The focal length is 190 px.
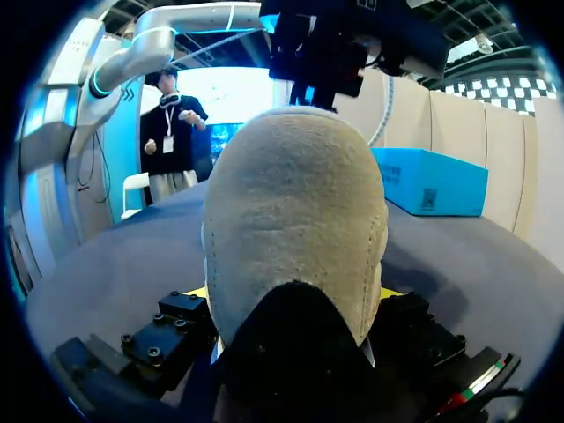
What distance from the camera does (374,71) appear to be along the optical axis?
1.345 meters

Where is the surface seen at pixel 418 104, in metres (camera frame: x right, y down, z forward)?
(1.414, -1.288, 1.481)

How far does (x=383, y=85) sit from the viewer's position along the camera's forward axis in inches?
53.47

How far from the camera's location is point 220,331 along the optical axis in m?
0.060

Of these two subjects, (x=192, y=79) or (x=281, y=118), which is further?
(x=192, y=79)

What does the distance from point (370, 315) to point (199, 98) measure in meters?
2.032

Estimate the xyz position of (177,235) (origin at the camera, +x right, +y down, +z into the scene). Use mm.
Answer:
(-178, 29, 240)

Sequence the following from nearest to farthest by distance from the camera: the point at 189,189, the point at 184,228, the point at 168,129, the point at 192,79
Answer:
1. the point at 184,228
2. the point at 189,189
3. the point at 168,129
4. the point at 192,79

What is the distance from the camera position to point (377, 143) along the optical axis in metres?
1.578

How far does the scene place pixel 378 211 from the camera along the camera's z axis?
6.3 cm

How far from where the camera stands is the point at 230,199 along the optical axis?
5.9cm

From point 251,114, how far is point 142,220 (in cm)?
170.4

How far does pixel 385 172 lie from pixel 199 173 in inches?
75.55

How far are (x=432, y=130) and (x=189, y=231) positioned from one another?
2.560 metres

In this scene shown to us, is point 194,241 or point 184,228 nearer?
point 194,241

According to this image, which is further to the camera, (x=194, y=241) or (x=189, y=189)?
(x=189, y=189)

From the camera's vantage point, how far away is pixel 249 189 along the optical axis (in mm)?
58

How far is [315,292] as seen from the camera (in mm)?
53

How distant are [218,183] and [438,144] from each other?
2521 millimetres

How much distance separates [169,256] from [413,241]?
1.079 feet

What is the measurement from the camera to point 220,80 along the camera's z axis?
54.13 inches

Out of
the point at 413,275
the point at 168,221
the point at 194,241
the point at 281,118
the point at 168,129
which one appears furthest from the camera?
the point at 168,129

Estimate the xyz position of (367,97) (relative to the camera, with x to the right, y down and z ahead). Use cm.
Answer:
(73.0, -119.2, 146.7)
